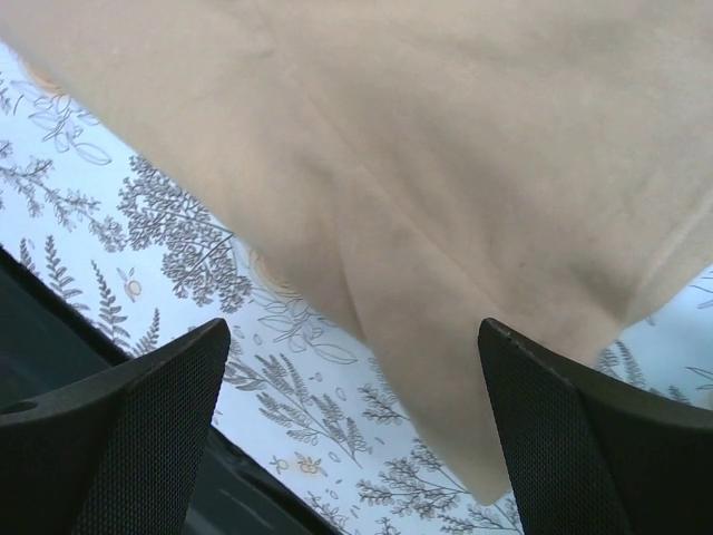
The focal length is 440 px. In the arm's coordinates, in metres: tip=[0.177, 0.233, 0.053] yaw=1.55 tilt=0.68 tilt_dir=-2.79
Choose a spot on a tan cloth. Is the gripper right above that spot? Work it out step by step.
Tan cloth: at (447, 164)
Going straight down, the gripper lands at: (380, 295)
Gap right in the picture ≈ 0.025 m
Gap up in the picture ≈ 0.055 m
Picture right, in the arm's axes = (cos(yaw), sin(yaw)) = (cos(1.55), sin(1.55)) = (0.021, 1.000)
Picture up, in the arm's axes = (-sin(yaw), cos(yaw)) = (-1.000, 0.021)
Move = gap right * picture right + gap up * picture up = 0.025 * (0.021, 1.000) + 0.055 * (-1.000, 0.021) = (-0.054, 0.026) m
New position = tip + move = (0.177, 0.233) + (-0.054, 0.026) = (0.123, 0.259) m
Length of the move = sqrt((-0.054)^2 + 0.026^2) = 0.060 m
Lined up (within 0.02 m)? 0.060 >= 0.02, so no
